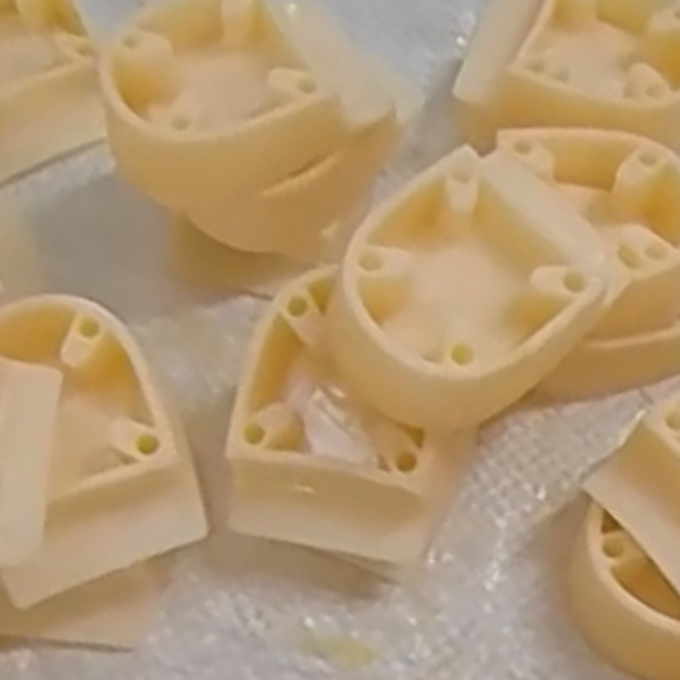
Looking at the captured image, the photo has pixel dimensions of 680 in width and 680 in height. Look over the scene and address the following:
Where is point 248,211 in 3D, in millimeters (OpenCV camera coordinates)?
(-22, -31, 308)

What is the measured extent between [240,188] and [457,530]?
9.6 centimetres

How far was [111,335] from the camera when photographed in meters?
0.283

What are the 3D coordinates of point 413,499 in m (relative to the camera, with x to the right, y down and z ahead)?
(0.016, 0.034, 0.271)

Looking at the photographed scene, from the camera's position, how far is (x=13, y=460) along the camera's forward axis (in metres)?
0.263

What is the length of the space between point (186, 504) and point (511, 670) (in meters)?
0.081

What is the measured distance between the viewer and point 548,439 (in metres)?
0.309

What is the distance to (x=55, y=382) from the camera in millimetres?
276

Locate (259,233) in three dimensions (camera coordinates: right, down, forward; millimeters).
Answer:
(-20, -26, 318)

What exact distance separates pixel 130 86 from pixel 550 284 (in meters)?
0.114

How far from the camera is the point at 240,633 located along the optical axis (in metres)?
0.289

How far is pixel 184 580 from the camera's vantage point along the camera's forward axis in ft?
0.972

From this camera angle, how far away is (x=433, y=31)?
14.79 inches

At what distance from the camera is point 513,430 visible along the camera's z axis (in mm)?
312

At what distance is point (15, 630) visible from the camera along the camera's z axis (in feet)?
0.949
